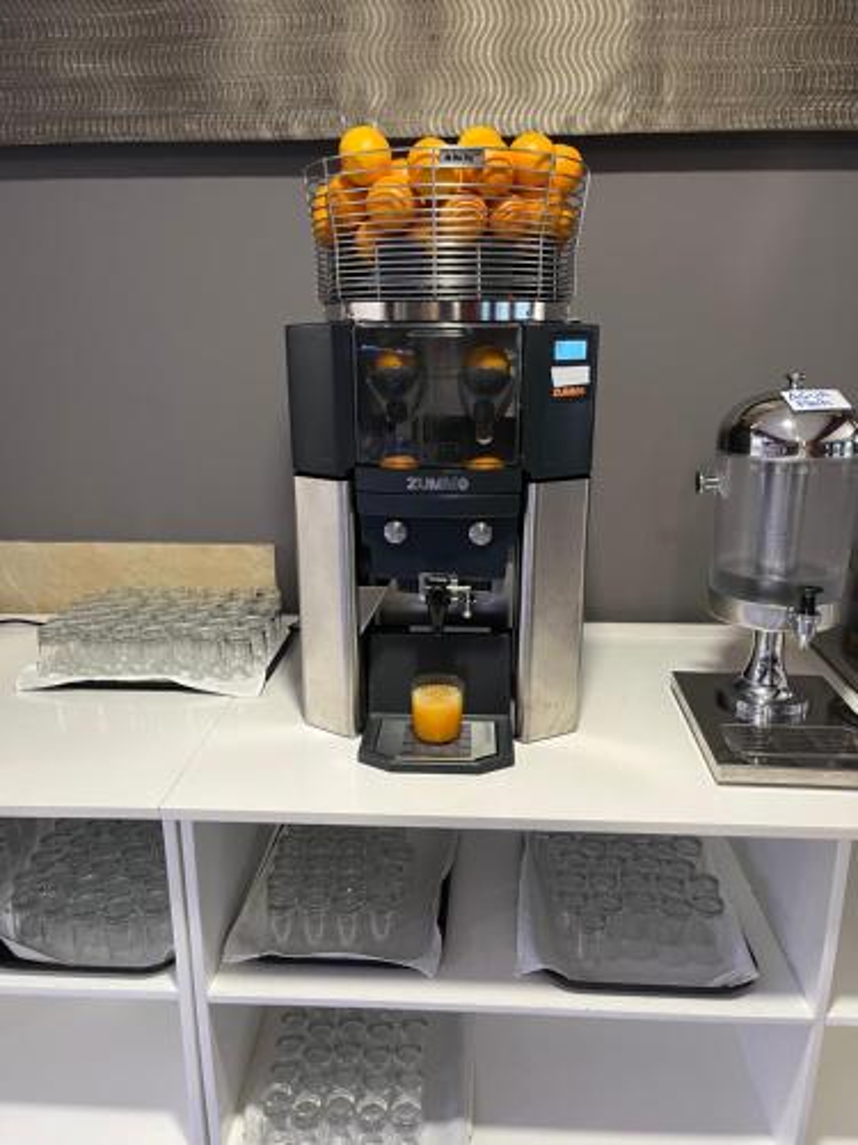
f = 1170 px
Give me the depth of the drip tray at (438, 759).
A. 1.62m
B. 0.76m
A
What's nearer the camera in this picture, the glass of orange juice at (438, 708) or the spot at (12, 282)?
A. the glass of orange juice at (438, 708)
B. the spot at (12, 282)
A
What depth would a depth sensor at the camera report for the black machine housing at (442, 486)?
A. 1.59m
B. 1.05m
A
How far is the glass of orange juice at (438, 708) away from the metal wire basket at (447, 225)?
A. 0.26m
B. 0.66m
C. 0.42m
B
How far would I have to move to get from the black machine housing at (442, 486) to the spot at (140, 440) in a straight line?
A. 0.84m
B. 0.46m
A
